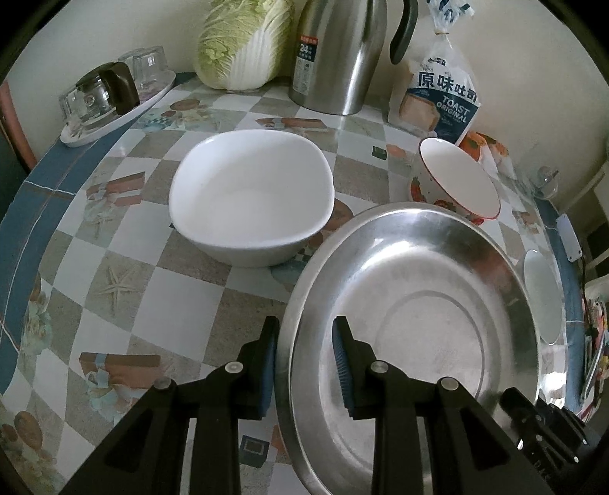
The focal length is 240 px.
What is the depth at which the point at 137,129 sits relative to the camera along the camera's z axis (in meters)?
0.257

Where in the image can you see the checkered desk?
[151, 287]

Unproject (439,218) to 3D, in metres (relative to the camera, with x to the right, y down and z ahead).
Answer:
(0.105, -0.024, 0.161)

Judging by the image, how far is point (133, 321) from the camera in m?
0.148

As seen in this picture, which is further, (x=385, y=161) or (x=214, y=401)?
(x=385, y=161)

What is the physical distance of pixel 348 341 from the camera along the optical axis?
0.306 ft

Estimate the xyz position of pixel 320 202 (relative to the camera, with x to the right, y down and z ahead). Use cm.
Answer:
(1.1, -3.0, 15.8)

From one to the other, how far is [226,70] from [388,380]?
39.5cm

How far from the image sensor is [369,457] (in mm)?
100

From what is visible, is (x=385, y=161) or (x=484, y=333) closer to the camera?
(x=484, y=333)

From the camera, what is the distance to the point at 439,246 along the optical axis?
174 mm

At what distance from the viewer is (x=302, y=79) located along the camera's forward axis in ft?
0.942

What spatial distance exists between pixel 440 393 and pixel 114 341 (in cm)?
21.8

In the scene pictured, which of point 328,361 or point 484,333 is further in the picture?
point 484,333

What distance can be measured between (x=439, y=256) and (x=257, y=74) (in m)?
0.350

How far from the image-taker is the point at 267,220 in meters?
0.208

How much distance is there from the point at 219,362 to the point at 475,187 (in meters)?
0.319

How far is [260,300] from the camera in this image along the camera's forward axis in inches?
6.89
